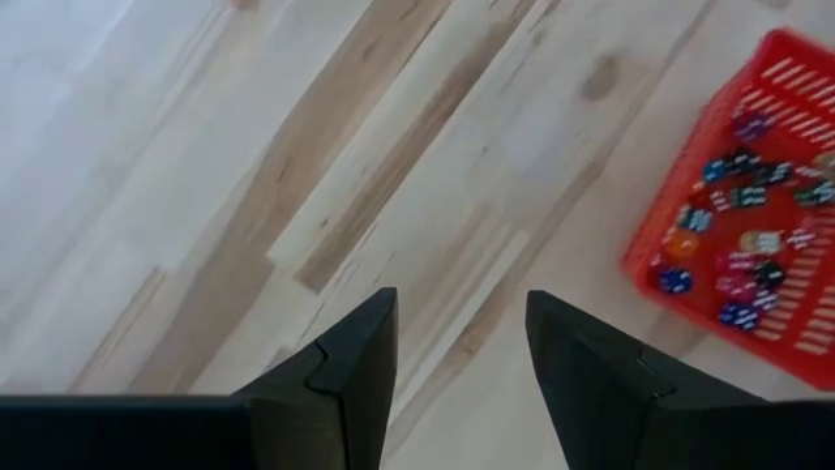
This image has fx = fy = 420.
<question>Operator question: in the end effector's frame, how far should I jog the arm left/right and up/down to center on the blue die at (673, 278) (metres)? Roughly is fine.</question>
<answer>Right 0.14 m, then down 0.05 m</answer>
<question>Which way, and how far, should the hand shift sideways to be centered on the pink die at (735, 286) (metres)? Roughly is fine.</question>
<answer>Right 0.18 m</answer>
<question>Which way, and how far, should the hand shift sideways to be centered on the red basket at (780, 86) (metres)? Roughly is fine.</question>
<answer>Right 0.19 m</answer>
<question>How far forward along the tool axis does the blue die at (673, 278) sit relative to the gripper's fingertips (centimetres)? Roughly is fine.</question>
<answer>~14 cm</answer>
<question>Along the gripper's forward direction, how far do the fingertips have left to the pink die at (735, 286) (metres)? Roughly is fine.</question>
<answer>~0.13 m</answer>
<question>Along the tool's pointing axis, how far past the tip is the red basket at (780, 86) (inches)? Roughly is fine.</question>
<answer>~6 in</answer>
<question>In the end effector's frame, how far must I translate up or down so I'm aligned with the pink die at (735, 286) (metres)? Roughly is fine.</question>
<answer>Down 0.06 m</answer>
